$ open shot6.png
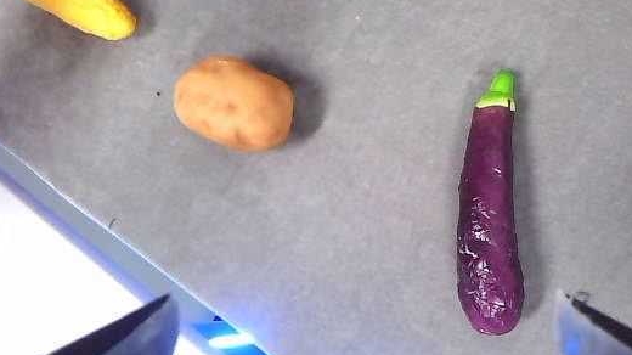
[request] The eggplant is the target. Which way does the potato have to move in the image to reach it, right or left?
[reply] right
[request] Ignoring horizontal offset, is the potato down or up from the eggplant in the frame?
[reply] up
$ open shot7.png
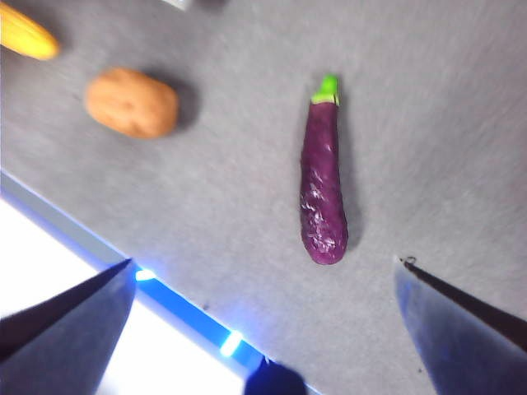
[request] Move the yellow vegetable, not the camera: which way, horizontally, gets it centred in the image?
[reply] right
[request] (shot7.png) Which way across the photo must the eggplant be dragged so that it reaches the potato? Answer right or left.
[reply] left
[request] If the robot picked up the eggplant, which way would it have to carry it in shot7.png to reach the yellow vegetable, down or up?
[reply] up
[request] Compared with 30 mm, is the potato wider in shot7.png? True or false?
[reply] True.
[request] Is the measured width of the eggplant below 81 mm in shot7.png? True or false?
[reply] True.
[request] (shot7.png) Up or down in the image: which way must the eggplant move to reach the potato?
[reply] up
